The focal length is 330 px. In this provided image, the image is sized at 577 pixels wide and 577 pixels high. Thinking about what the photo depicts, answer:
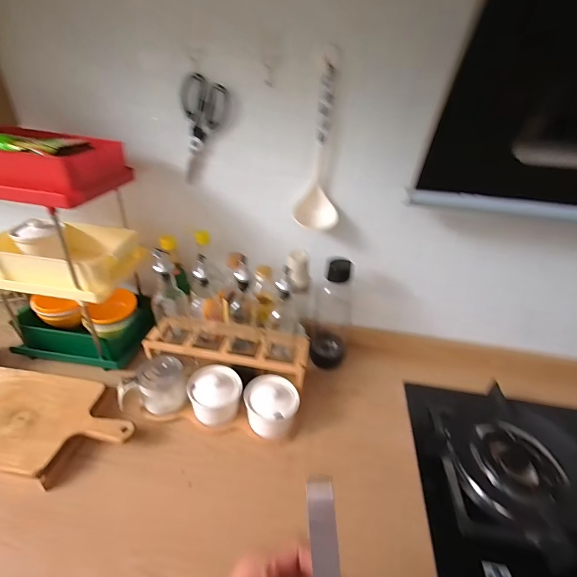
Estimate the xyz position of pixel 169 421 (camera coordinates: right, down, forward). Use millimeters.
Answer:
(-227, 253, 630)

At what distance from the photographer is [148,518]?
0.492 meters

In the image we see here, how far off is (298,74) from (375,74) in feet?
0.425

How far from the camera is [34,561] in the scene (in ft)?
1.485

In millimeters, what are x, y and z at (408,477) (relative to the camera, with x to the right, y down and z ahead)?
(207, 326, 570)

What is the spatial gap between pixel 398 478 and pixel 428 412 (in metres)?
0.160

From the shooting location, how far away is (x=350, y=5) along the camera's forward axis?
0.511 meters

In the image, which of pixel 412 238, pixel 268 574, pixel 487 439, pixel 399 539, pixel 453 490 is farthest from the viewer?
pixel 412 238

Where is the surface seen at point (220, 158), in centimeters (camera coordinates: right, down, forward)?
(-13.7, -26.2, 66.3)

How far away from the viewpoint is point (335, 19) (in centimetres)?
52.1

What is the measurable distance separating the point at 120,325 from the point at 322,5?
70.2 cm

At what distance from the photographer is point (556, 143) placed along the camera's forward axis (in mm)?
914

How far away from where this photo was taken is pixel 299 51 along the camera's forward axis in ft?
1.783

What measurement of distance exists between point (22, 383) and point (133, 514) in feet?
1.120

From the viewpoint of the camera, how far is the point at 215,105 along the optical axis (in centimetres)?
60.3

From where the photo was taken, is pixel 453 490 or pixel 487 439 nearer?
pixel 453 490

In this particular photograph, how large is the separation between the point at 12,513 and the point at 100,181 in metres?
0.544

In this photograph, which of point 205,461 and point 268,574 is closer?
point 268,574

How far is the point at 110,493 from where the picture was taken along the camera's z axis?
0.521m

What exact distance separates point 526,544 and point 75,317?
3.057 feet

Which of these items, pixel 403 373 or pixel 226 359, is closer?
pixel 226 359

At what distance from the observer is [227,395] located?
2.003ft

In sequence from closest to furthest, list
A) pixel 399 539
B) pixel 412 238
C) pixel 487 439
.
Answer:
pixel 399 539 < pixel 487 439 < pixel 412 238
